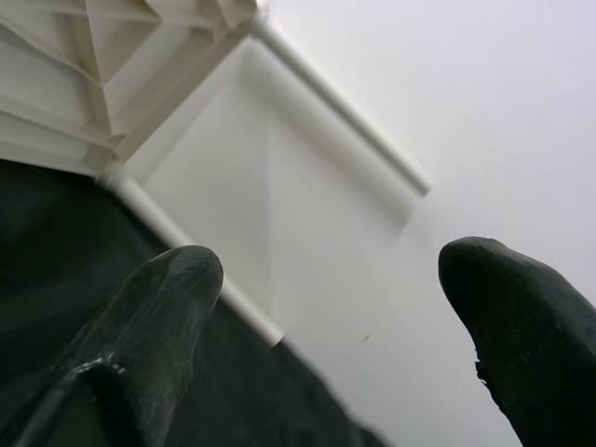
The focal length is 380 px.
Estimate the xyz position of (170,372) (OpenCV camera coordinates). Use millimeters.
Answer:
(-24, 29, 71)

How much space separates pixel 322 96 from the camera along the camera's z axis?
510 millimetres

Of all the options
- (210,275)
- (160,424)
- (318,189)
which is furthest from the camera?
(318,189)

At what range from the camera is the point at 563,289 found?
0.068 meters

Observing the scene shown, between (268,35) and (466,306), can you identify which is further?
(268,35)

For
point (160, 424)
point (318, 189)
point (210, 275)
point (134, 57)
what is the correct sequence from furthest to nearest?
point (318, 189) > point (134, 57) > point (210, 275) > point (160, 424)

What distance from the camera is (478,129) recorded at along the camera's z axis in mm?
541

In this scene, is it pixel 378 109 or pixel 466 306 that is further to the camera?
pixel 378 109

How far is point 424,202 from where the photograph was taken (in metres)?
0.563

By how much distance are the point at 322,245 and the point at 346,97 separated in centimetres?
21.7

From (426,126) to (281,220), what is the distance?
0.255m

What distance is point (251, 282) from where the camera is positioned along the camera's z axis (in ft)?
1.898

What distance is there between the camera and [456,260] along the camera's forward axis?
0.093m

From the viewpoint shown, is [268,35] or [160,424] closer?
[160,424]

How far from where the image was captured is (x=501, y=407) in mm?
77

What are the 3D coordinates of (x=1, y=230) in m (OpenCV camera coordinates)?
(-0.241, 0.010, 0.304)

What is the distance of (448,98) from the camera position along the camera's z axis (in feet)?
1.769

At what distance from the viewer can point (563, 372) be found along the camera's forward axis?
61 millimetres

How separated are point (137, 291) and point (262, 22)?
19.56 inches

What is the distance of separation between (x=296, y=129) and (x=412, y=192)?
20.2cm

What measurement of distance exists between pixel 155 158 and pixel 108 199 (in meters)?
0.129

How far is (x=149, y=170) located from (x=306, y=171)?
26.1 centimetres

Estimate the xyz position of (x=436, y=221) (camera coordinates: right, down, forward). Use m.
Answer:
(0.208, 0.004, 0.560)
